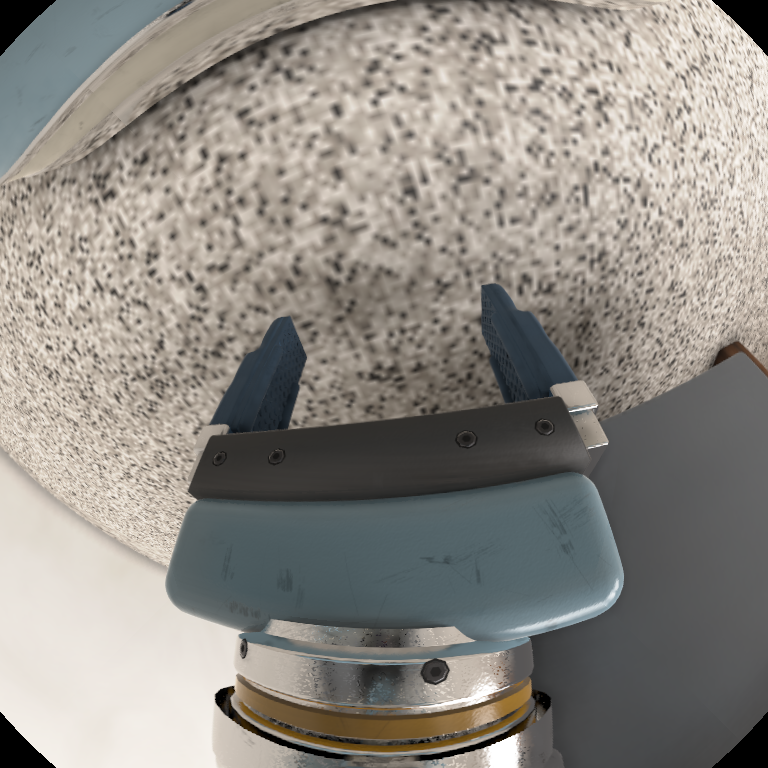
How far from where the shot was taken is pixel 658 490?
0.087 m

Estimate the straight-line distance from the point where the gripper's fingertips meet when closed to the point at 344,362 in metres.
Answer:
0.073

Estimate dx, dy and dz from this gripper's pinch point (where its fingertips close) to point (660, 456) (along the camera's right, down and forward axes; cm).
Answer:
(12.6, 6.5, -5.4)

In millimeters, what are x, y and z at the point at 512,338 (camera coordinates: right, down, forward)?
(45, -16, 100)

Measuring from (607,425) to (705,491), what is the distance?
0.063 metres

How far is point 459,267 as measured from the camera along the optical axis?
0.174m

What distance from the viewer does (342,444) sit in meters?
0.067

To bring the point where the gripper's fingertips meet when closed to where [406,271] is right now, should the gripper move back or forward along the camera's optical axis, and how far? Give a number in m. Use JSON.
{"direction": "forward", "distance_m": 0.024}

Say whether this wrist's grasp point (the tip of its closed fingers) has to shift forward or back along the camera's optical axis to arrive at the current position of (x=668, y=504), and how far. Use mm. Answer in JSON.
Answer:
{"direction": "back", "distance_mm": 70}

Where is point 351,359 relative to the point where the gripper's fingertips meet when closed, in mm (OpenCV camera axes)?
(-25, 14, 63)

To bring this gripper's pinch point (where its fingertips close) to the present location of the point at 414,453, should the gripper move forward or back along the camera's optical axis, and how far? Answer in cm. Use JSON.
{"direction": "back", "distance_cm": 8.9}

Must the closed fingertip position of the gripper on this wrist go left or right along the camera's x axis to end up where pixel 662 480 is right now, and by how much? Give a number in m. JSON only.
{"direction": "right", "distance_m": 0.121}

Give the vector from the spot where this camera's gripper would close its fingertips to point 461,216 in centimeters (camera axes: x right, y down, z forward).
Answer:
(4.3, -6.5, 0.2)

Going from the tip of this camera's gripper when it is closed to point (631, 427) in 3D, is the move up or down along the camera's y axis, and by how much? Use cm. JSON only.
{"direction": "down", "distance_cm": 5.2}

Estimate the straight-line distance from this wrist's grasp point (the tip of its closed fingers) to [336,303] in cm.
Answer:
5.0

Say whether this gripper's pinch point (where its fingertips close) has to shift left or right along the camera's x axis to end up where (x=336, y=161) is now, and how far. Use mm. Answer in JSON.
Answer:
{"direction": "left", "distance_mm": 27}

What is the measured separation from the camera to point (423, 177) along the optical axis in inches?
5.40

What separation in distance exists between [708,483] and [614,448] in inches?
2.18

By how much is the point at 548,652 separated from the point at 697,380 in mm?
163

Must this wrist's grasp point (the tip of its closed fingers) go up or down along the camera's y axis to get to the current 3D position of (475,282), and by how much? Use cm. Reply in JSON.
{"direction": "up", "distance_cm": 3.4}
